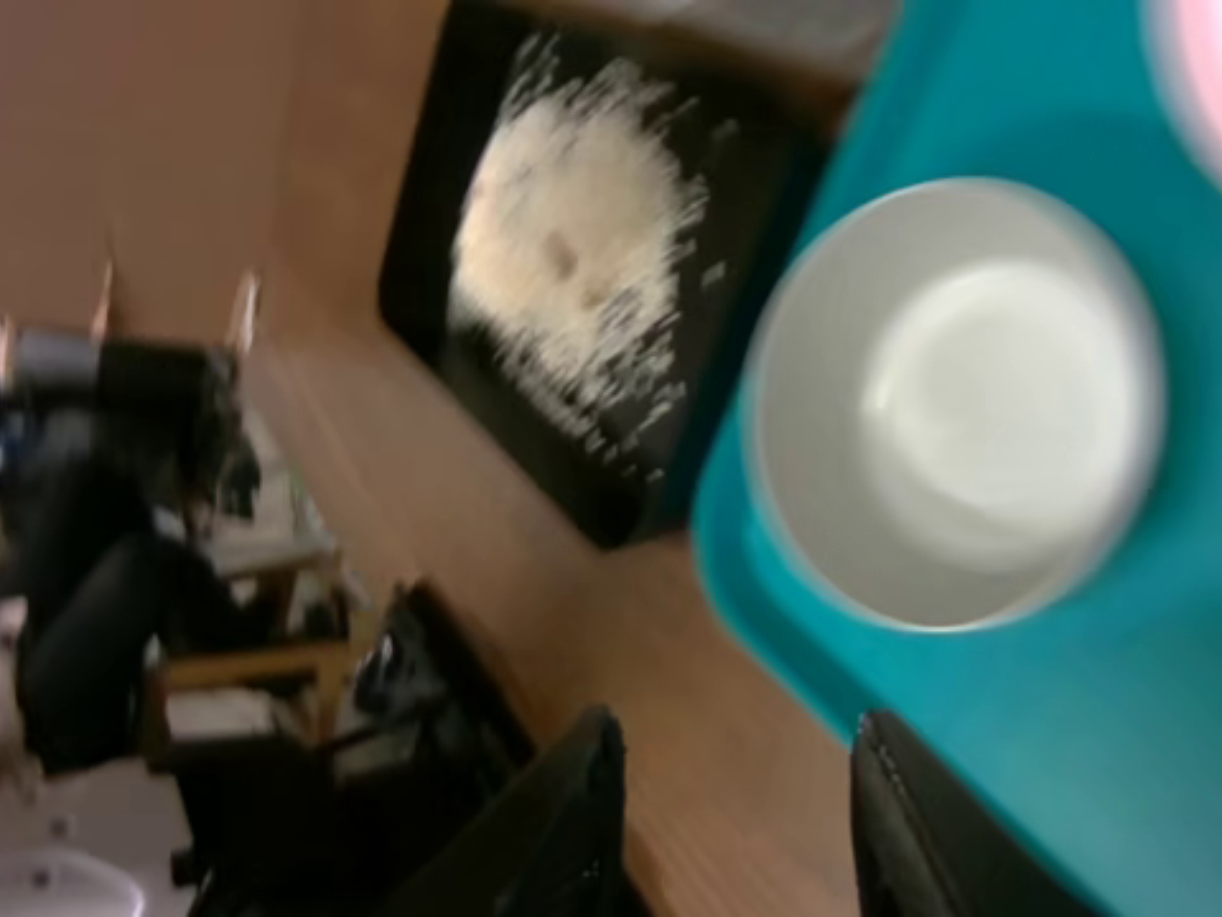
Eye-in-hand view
Prompt: Give your best guess for how wide the white bowl near (953, 449) is. Use cm. Leave out the unit.
Response: 11.6

